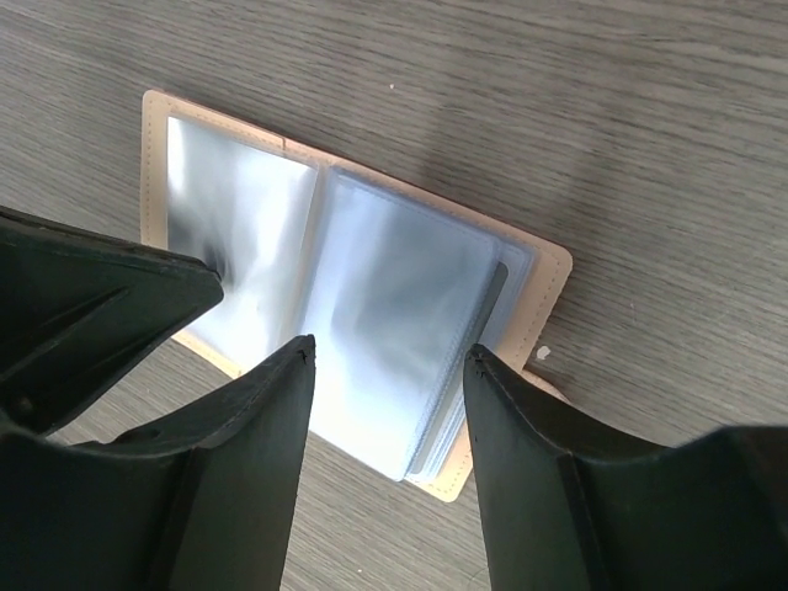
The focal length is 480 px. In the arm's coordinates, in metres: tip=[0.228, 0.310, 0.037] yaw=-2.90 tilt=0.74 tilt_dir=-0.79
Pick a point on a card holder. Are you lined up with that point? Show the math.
Card holder: pixel (324, 246)
Going straight down, the gripper lands at: (400, 342)
Gap right in the image ≈ -0.028 m
Gap up in the image ≈ 0.029 m
Image right, in the arm's axes = (cos(yaw), sin(yaw)) = (cos(-2.90), sin(-2.90)) = (-0.971, -0.239)
Image up, in the arm's axes = (-sin(yaw), cos(yaw)) = (0.239, -0.971)
Move = gap right * image right + gap up * image up = -0.028 * (-0.971, -0.239) + 0.029 * (0.239, -0.971) = (0.034, -0.021) m
Target = tip + move = (0.228, 0.310) + (0.034, -0.021) = (0.262, 0.289) m
Distance to move = sqrt(0.034^2 + (-0.021)^2) = 0.040 m
Lined up (within 0.02 m)? 0.040 >= 0.02, so no
